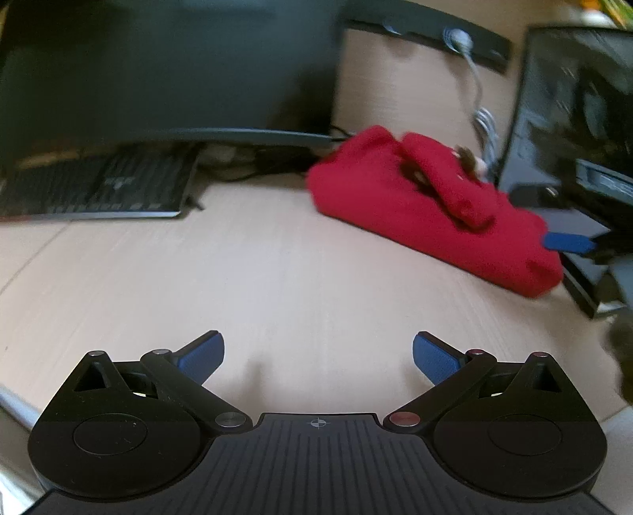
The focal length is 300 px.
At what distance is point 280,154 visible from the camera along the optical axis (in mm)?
524

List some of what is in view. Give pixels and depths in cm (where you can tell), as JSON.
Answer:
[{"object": "white cable", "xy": [481, 115]}, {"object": "bench", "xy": [253, 277], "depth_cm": 27.1}, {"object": "red garment", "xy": [427, 214], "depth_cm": 32.4}, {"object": "black keyboard", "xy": [99, 186], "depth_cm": 32.3}, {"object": "dark monitor", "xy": [158, 67], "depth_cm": 29.4}]

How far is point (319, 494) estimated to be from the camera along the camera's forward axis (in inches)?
1.54

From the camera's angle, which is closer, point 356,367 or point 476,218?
point 356,367

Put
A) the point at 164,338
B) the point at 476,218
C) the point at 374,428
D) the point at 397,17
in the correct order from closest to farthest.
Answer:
the point at 374,428, the point at 164,338, the point at 476,218, the point at 397,17

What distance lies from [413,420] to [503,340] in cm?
23.5

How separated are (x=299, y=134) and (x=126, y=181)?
0.836 ft

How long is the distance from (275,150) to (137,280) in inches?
14.82

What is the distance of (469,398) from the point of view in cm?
6.9

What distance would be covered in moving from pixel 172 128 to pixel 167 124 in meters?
0.010

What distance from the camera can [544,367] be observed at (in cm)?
7.2

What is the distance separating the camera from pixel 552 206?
0.158 metres

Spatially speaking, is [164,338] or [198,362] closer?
[198,362]

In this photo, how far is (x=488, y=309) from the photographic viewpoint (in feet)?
0.880

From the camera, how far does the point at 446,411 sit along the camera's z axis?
63 millimetres

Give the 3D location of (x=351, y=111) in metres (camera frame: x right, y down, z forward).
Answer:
(0.067, -0.304, 0.528)

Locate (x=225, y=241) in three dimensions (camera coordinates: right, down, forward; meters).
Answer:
(-0.104, -0.024, 0.317)

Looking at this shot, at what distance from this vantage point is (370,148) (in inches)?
16.00
